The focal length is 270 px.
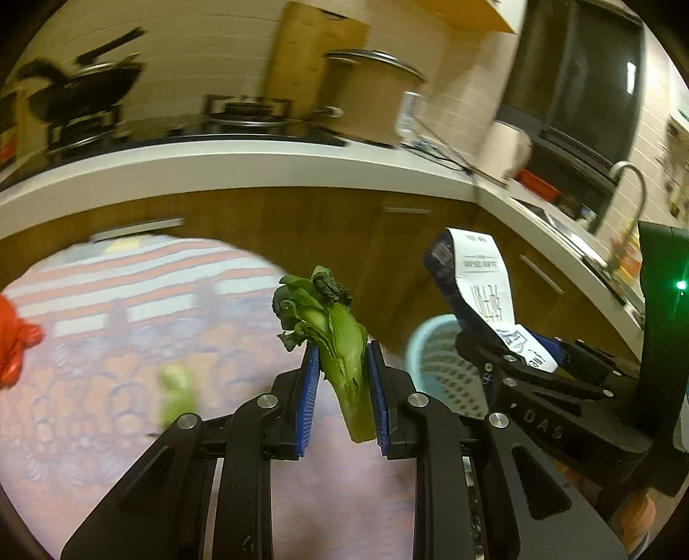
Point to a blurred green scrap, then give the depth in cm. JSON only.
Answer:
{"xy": [176, 392], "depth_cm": 14.5}

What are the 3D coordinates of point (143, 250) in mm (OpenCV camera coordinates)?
(-246, -43, 254)

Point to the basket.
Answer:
(435,357)

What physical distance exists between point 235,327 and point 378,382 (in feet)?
0.560

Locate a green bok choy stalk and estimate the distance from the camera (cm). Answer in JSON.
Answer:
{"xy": [331, 314], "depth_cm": 12.3}

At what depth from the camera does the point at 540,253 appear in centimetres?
49.1

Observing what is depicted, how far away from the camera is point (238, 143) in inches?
12.65

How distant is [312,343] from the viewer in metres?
0.117

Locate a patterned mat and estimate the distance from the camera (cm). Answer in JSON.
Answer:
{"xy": [128, 301], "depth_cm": 20.0}

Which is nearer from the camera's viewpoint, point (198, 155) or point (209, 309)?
point (209, 309)

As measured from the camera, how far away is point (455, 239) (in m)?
0.167

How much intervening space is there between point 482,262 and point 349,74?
1.770 feet

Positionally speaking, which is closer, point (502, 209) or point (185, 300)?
point (185, 300)

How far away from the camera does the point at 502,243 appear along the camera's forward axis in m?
0.581

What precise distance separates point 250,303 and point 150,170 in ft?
0.689

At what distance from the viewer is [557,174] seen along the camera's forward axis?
0.802m

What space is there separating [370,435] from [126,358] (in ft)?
0.675

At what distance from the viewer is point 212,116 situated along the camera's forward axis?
0.445m

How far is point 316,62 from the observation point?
62.3 cm

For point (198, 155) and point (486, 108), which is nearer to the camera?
point (198, 155)

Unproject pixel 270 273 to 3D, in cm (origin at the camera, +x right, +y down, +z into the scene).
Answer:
(-8.3, -1.3, 29.1)
